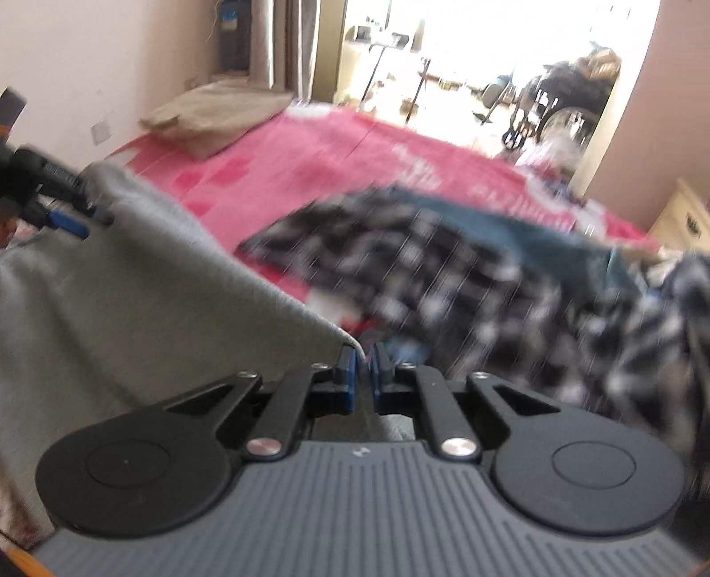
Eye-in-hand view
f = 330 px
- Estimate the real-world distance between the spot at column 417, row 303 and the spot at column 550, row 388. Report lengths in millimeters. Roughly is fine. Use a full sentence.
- In the real scene, the spot at column 417, row 303 and the spot at column 550, row 388 are separated by 166 millimetres, point to point.
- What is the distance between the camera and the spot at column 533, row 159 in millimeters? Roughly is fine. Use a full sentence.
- The spot at column 533, row 159 is at a depth of 1517 millimetres.
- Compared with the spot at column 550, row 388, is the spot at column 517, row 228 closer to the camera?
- no
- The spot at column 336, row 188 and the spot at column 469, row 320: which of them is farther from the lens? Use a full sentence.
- From the camera's viewpoint, the farther of the spot at column 336, row 188 and the spot at column 469, row 320 is the spot at column 336, row 188.
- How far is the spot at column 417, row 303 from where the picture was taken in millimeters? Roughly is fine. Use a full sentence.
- The distance between the lens and the spot at column 417, row 303 is 349 millimetres.
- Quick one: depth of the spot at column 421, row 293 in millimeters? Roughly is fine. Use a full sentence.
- The distance from the camera to the spot at column 421, row 293 is 359 millimetres.
